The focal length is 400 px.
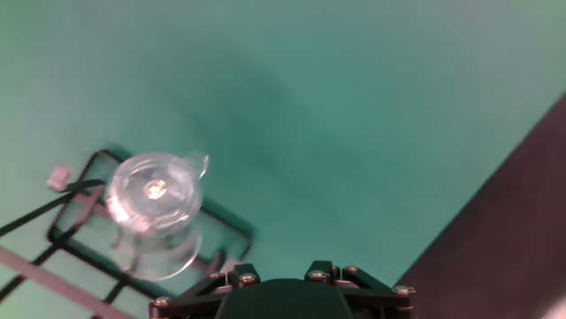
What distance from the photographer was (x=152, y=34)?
431 mm

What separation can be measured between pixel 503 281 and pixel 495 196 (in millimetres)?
109

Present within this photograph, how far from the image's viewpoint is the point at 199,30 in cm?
43.2

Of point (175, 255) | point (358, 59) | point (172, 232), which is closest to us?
point (172, 232)

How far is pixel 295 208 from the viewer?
47.3 cm

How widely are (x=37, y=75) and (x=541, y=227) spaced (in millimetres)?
608

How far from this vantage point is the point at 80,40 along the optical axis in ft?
1.41

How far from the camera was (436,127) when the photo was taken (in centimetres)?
46.4

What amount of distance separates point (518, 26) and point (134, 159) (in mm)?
431

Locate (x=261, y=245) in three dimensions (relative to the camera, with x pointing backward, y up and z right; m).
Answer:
(-0.478, -0.095, -0.030)

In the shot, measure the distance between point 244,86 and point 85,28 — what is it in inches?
6.99

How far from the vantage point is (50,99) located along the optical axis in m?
0.44

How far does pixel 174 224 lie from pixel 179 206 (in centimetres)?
1.5

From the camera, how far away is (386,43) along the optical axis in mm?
445

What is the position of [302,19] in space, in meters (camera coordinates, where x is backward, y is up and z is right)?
(-0.436, 0.158, 0.017)

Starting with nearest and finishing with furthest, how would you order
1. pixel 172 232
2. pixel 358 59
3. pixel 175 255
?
pixel 172 232 < pixel 175 255 < pixel 358 59

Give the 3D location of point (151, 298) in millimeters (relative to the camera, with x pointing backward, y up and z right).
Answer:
(-465, -154, -156)

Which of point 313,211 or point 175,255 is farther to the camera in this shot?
point 313,211

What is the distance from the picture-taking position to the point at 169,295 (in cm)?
47.9

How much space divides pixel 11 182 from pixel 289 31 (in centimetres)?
35.5

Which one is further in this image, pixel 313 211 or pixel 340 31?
pixel 313 211

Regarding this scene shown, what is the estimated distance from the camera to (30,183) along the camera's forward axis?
1.485 ft
